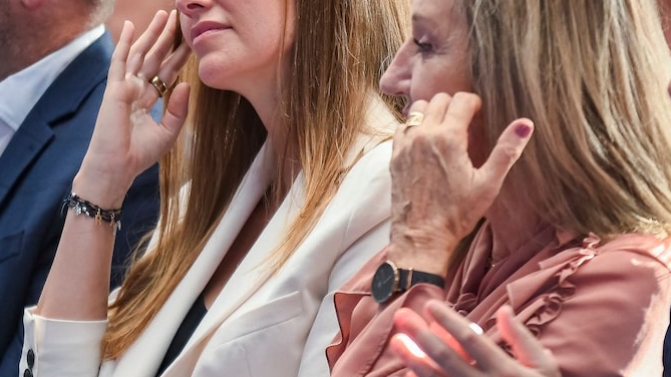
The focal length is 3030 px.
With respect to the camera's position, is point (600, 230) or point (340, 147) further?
point (340, 147)

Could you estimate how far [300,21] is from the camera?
503cm

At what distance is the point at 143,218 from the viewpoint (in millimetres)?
5735

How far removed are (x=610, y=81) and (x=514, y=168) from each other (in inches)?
7.1

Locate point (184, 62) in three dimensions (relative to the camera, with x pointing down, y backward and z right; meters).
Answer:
(-0.22, -5.40, -0.27)

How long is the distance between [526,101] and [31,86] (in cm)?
215

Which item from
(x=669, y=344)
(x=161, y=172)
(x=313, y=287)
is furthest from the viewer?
(x=161, y=172)

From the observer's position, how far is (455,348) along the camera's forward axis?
3462 millimetres

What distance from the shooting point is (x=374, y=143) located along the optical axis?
494cm

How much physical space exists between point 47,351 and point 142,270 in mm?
414

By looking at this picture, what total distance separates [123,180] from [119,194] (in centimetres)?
3

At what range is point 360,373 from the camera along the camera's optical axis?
400 centimetres

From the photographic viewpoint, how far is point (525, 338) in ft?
11.1

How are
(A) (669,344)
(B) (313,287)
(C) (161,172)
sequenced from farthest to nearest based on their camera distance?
(C) (161,172) > (B) (313,287) > (A) (669,344)

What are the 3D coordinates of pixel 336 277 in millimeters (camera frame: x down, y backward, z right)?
(136, -4632, 2)

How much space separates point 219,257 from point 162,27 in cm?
52

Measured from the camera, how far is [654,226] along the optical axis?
3.97 m

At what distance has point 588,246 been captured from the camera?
3900 millimetres

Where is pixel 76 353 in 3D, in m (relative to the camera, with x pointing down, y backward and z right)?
(0.27, -5.04, -0.43)

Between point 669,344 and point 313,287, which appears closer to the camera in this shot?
point 669,344

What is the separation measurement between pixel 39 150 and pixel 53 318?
704 mm

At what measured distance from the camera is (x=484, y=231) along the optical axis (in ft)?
14.1

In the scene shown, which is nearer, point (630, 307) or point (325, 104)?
point (630, 307)
